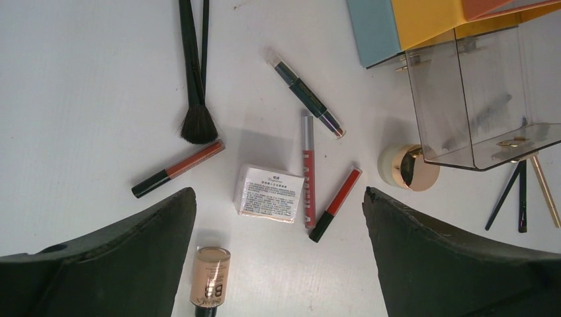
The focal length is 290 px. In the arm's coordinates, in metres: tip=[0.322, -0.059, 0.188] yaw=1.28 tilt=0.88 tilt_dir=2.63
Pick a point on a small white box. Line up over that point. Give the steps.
Small white box: pixel (267, 187)
Going straight down, the gripper lands at: (247, 174)
Gap right in the image ≈ 0.020 m
Gap up in the image ≈ -0.013 m
Image right, in the arm's axes = (cos(yaw), sin(yaw)) = (cos(1.28), sin(1.28)) = (0.287, 0.958)
Image up, in the arm's axes = (-sin(yaw), cos(yaw)) = (-0.958, 0.287)
Move = gap right × image right + gap up × image up = 0.020 × (0.287, 0.958) + (-0.013) × (-0.958, 0.287) = (0.018, 0.015) m
New position = tip + move = (0.322, -0.059) + (0.018, 0.015) = (0.340, -0.044) m
Distance to move = √(0.018² + 0.015²) = 0.023 m
Already lined up (within 0.02 m)? 0.023 ≥ 0.02, so no
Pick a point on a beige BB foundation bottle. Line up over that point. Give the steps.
Beige BB foundation bottle: pixel (211, 267)
Going straight down, the gripper lands at: (247, 174)
Gap right in the image ≈ -0.035 m
Gap up in the image ≈ -0.096 m
Image right, in the arm's axes = (cos(yaw), sin(yaw)) = (cos(1.28), sin(1.28)) = (0.287, 0.958)
Image up, in the arm's axes = (-sin(yaw), cos(yaw)) = (-0.958, 0.287)
Move = gap right × image right + gap up × image up = -0.035 × (0.287, 0.958) + (-0.096) × (-0.958, 0.287) = (0.082, -0.061) m
New position = tip + move = (0.322, -0.059) + (0.082, -0.061) = (0.404, -0.120) m
Distance to move = √(0.082² + (-0.061)²) = 0.102 m
Already lined up (within 0.02 m)? 0.102 ≥ 0.02, so no
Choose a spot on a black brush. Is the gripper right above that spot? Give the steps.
Black brush: pixel (199, 132)
Going straight down, the gripper lands at: (247, 174)
Gap right in the image ≈ -0.044 m
Gap up in the image ≈ 0.042 m
Image right, in the arm's axes = (cos(yaw), sin(yaw)) = (cos(1.28), sin(1.28)) = (0.287, 0.958)
Image up, in the arm's axes = (-sin(yaw), cos(yaw)) = (-0.958, 0.287)
Move = gap right × image right + gap up × image up = -0.044 × (0.287, 0.958) + 0.042 × (-0.958, 0.287) = (-0.053, -0.030) m
New position = tip + move = (0.322, -0.059) + (-0.053, -0.030) = (0.269, -0.089) m
Distance to move = √((-0.053)² + (-0.030)²) = 0.061 m
Lined up (within 0.02 m)? 0.061 ≥ 0.02, so no
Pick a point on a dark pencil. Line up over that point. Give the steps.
Dark pencil: pixel (517, 171)
Going straight down, the gripper lands at: (247, 174)
Gap right in the image ≈ 0.408 m
Gap up in the image ≈ -0.010 m
Image right, in the arm's axes = (cos(yaw), sin(yaw)) = (cos(1.28), sin(1.28)) = (0.287, 0.958)
Image up, in the arm's axes = (-sin(yaw), cos(yaw)) = (-0.958, 0.287)
Move = gap right × image right + gap up × image up = 0.408 × (0.287, 0.958) + (-0.010) × (-0.958, 0.287) = (0.127, 0.388) m
New position = tip + move = (0.322, -0.059) + (0.127, 0.388) = (0.449, 0.329) m
Distance to move = √(0.127² + 0.388²) = 0.408 m
Already lined up (within 0.02 m)? 0.408 ≥ 0.02, so no
